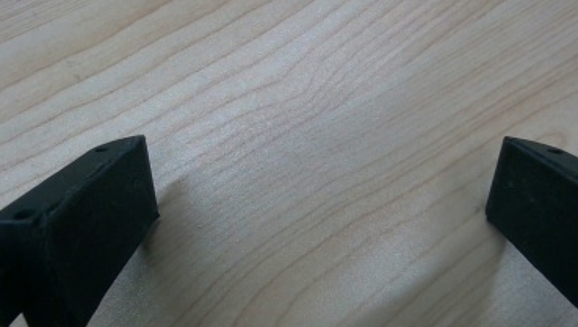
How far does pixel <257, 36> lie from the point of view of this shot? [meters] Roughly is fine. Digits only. 0.12
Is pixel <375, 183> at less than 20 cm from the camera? Yes.
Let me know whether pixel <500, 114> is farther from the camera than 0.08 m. Yes.
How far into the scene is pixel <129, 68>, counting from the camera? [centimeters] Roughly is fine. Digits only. 12
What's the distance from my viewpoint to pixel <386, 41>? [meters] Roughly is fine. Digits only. 0.12
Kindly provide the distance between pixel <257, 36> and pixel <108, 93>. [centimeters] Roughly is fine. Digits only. 5
